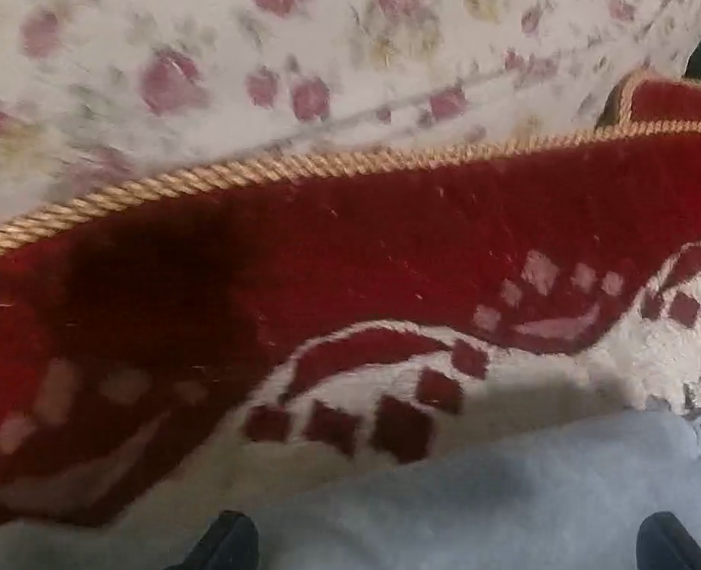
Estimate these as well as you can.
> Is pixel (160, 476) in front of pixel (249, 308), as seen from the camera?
Yes.
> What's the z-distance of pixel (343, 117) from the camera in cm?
22.7 cm.
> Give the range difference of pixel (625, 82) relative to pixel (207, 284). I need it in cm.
10.4 cm.
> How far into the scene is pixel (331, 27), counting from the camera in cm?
19.9 cm.
